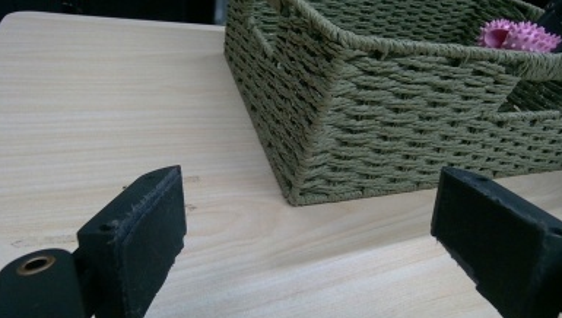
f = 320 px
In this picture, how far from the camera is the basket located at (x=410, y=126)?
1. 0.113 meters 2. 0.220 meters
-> 2. 0.220 meters
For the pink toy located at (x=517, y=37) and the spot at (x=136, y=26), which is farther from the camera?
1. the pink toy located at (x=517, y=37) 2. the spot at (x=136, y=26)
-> 2. the spot at (x=136, y=26)
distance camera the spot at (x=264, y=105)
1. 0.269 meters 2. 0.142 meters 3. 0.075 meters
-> 1. 0.269 meters
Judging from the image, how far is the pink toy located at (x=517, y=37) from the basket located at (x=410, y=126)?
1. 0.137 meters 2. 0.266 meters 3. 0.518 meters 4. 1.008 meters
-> 1. 0.137 meters
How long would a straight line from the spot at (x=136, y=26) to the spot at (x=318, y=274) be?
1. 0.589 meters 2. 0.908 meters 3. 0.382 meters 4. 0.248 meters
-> 3. 0.382 meters
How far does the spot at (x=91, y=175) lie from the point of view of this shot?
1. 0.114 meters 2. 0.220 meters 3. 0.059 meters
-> 2. 0.220 meters
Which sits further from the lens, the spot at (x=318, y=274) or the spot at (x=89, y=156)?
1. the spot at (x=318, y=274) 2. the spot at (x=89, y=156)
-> 2. the spot at (x=89, y=156)
